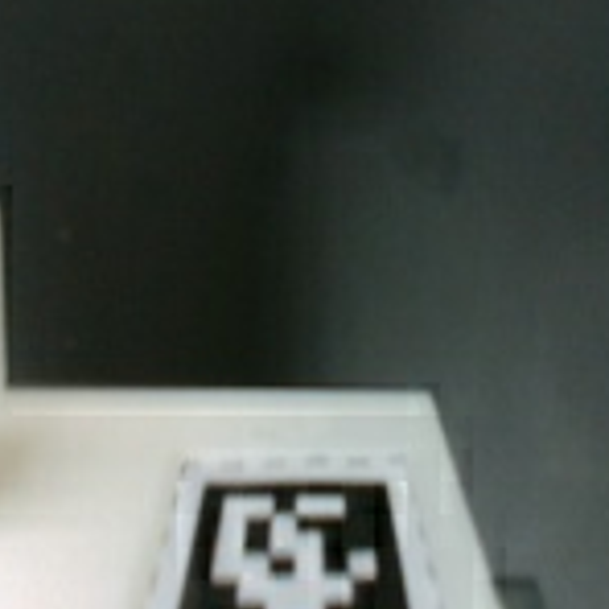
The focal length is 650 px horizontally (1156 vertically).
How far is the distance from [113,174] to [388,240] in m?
0.05

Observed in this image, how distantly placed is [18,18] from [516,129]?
0.307 ft

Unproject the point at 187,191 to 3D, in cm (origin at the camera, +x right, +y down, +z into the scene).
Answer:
(-2.3, -1.2, 12.7)

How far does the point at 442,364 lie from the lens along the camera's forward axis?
0.439ft

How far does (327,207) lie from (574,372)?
56 mm

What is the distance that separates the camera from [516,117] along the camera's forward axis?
124mm

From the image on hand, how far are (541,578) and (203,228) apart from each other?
0.09 m

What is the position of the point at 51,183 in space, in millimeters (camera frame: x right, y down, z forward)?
(-48, -13, 126)

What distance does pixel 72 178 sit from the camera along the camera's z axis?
126 millimetres

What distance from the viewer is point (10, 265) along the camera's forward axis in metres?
0.13

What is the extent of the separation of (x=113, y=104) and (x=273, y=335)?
0.04 meters

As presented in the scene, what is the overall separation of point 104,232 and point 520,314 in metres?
0.08

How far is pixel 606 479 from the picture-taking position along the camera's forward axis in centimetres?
13.9

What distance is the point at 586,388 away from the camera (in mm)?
135

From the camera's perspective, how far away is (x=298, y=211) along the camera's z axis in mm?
128

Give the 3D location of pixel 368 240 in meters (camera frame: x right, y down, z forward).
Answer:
(0.013, -0.007, 0.129)

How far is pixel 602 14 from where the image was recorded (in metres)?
0.12

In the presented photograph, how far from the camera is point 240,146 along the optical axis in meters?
0.12
